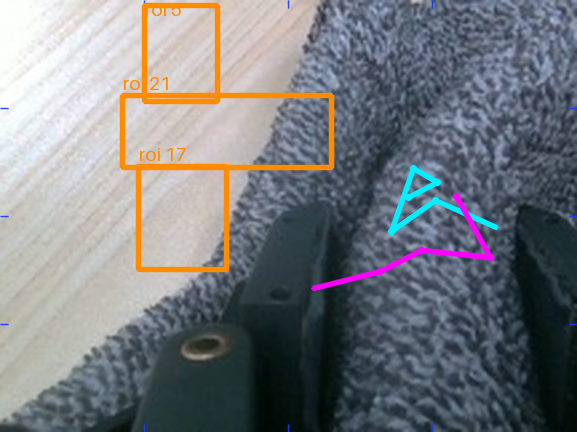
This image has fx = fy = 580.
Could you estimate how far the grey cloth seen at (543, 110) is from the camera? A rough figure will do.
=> 9 centimetres
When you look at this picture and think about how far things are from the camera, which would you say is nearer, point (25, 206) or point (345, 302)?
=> Point (345, 302)
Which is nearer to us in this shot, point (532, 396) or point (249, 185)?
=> Point (532, 396)
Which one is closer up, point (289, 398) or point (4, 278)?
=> Point (289, 398)
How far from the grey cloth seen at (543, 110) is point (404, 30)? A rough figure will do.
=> 4 centimetres
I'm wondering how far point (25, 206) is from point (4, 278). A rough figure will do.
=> 2 centimetres
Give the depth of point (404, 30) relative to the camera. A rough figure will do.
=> 12 centimetres
